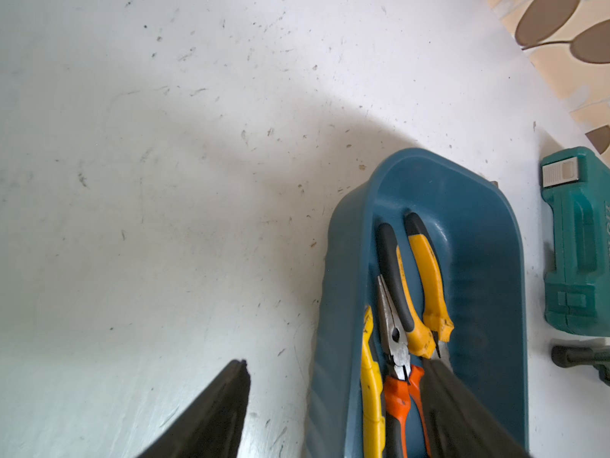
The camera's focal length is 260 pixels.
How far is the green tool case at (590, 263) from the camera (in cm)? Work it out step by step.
Real size ≈ 23.4 cm
Edges: (587, 148), (592, 335)
Size in pixels = √((592 - 587)² + (335 - 148)²) = 187 px
Depth = focal length × real size / size in pixels = 260 × 23.4 / 187 = 32.5 cm
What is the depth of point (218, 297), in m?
0.151
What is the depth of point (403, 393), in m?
0.191
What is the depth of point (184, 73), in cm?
15.5
